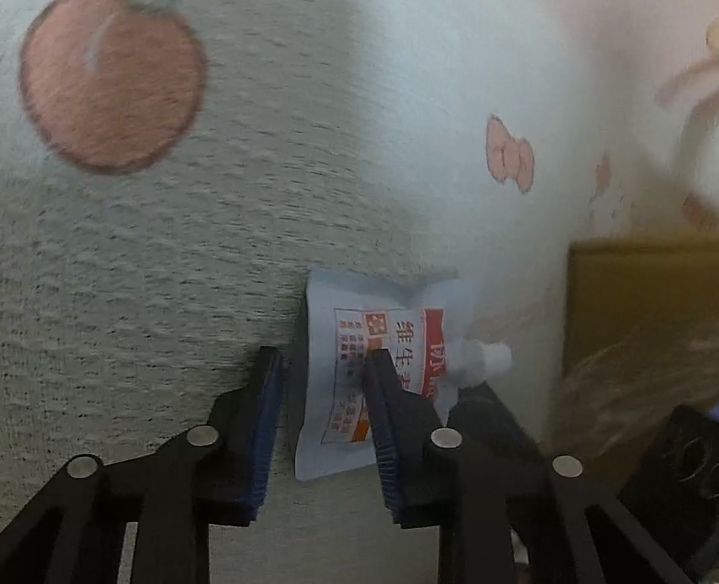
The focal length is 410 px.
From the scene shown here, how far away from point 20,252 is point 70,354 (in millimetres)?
31

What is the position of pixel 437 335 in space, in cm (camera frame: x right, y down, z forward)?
(3.0, 1.7, 15.4)

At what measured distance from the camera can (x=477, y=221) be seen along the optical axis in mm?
193

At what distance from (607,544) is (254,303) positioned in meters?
0.115

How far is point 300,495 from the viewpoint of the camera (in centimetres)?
14.1

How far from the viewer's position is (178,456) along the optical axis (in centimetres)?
7.1

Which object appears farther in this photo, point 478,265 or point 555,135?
point 555,135

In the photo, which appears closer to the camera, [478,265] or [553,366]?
[478,265]

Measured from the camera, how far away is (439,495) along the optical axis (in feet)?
0.229

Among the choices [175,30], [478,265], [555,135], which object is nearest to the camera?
[175,30]

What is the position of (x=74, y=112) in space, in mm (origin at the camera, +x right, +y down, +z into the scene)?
(-77, -48, 82)

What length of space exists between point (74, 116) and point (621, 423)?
0.334 m

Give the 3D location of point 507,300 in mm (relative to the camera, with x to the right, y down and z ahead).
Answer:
(83, 6, 218)

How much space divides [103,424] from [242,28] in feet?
0.432

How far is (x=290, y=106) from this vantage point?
12.4cm

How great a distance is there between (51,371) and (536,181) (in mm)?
261

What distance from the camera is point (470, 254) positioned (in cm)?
19.2

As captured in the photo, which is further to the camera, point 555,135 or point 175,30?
point 555,135

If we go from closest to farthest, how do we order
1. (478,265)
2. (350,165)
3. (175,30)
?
(175,30) → (350,165) → (478,265)

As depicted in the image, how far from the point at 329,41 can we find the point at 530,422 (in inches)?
10.23

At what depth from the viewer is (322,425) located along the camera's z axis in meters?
0.133

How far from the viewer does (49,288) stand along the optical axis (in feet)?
0.276

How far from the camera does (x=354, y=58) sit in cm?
13.8
